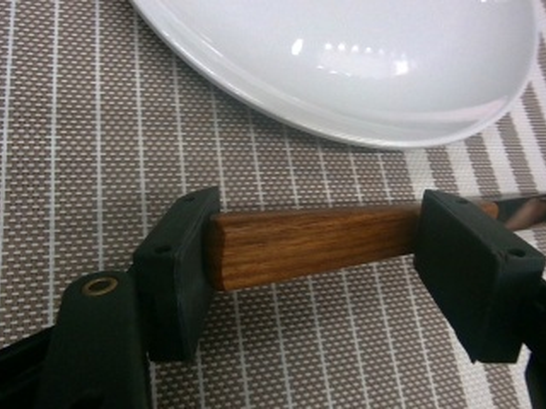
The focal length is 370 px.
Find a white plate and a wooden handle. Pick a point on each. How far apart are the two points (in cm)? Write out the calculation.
White plate: pixel (393, 74), depth ≈ 16.3 cm
Wooden handle: pixel (270, 247), depth ≈ 8.5 cm
Difference in the image plane ≈ 8.5 cm
Depth difference = 16.3 − 8.5 = 7.8 cm
Distance = √(difference in the image plane² + depth difference²) = √(8.5² + 7.8²) = 11.5 cm
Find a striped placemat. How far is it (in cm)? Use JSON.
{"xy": [96, 130], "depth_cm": 11.9}
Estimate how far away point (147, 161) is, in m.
0.121
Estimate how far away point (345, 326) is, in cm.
12.3
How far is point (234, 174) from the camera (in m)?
0.128
